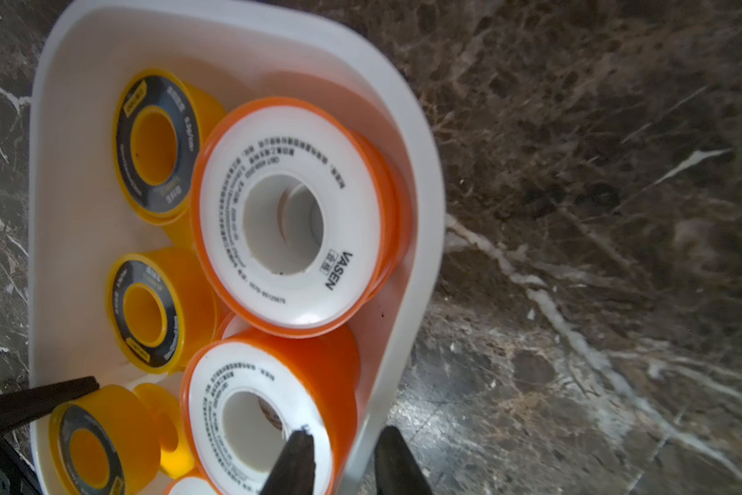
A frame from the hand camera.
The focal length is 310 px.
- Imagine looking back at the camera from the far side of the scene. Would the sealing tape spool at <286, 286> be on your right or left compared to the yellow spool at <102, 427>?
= left
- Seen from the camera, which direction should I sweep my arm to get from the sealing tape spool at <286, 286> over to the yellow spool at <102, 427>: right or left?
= left
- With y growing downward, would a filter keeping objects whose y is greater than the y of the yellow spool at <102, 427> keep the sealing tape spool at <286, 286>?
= no
